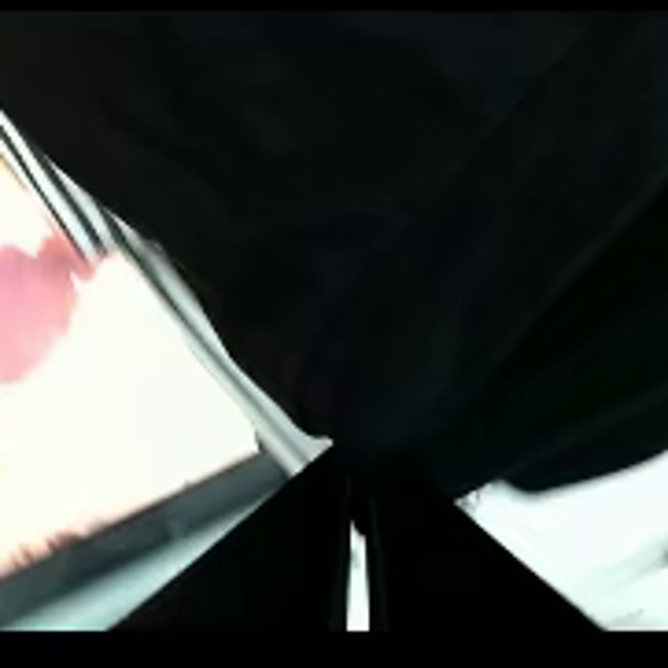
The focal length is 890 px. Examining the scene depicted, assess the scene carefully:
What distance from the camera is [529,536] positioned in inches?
15.69

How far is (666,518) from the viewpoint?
41.0cm

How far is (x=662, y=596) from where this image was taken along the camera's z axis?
418mm

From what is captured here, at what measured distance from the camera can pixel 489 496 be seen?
0.388 metres

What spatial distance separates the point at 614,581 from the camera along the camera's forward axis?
0.412 metres

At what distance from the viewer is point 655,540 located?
1.350ft

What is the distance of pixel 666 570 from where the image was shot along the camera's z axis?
416 millimetres

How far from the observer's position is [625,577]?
0.413 m

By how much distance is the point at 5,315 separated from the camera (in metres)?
0.336
